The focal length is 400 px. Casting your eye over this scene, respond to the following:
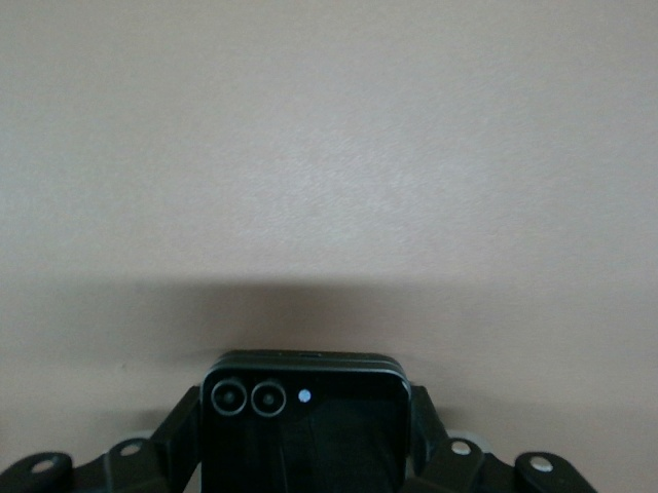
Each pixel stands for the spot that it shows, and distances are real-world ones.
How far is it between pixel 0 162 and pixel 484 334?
19.4cm

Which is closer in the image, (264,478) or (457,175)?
(264,478)

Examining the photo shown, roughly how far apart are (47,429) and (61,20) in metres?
0.153

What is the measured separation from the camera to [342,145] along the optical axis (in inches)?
5.96

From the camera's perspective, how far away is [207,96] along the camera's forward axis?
0.490ft

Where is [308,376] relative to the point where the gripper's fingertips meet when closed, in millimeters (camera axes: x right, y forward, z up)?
(3, -32, 20)

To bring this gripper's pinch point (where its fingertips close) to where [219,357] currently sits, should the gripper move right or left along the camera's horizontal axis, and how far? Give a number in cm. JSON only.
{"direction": "left", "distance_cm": 3.1}

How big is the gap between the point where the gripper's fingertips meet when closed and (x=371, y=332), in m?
0.042

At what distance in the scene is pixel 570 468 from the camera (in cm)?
9.9

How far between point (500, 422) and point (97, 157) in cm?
18.5

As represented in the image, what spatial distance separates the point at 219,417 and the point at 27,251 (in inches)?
3.79

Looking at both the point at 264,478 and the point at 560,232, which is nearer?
the point at 264,478

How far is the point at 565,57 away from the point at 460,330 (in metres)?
0.114

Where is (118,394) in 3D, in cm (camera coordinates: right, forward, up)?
(-8.1, 15.0, -5.5)

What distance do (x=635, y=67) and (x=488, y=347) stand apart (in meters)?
0.123

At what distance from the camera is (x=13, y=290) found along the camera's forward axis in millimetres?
148

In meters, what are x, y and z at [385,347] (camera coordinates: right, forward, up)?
(0.020, 0.153, -0.037)

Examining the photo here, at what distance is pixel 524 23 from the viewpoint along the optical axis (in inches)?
5.98

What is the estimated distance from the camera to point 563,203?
0.506 feet

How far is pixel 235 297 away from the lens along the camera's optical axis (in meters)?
0.151

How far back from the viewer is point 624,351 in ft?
0.510

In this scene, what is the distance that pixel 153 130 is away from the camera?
149mm

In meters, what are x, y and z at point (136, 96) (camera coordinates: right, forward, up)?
(-0.074, 0.148, 0.058)
